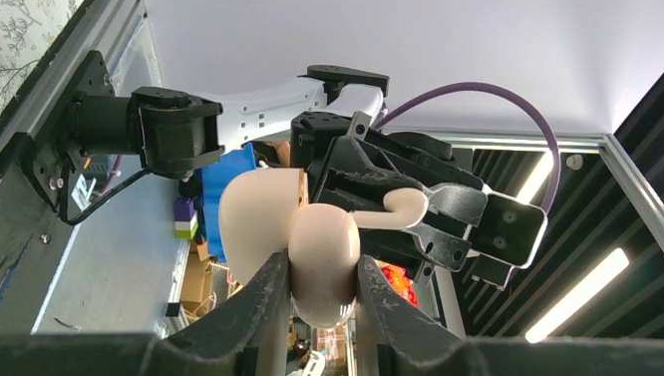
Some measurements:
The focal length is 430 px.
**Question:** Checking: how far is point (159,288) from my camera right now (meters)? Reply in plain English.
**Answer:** 0.76 meters or so.

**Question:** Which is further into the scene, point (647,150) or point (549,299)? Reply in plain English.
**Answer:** Point (549,299) is further away.

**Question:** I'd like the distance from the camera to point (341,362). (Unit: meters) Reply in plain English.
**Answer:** It's roughly 4.01 meters from the lens.

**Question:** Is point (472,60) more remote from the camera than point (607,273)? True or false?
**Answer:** False

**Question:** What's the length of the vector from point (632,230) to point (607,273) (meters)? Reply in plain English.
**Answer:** I'd say 0.35 meters.

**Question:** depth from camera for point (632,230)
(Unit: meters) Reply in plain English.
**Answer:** Its depth is about 2.68 meters.

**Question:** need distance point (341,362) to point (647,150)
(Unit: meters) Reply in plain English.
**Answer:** 2.98 meters or so.

